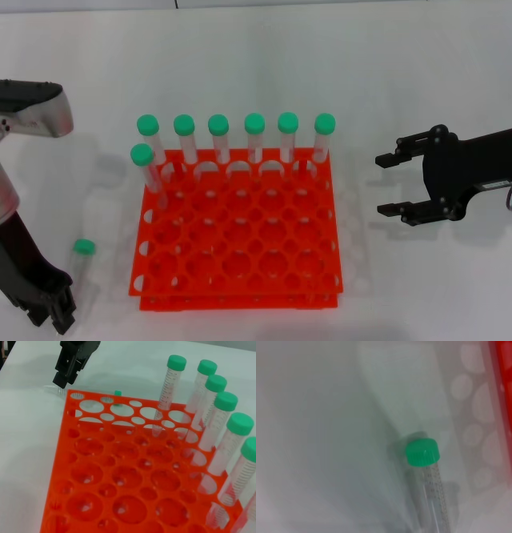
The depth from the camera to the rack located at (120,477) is 28.9 centimetres.
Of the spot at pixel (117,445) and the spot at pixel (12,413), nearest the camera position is the spot at pixel (117,445).
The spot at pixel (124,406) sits 38.9 centimetres from the camera.
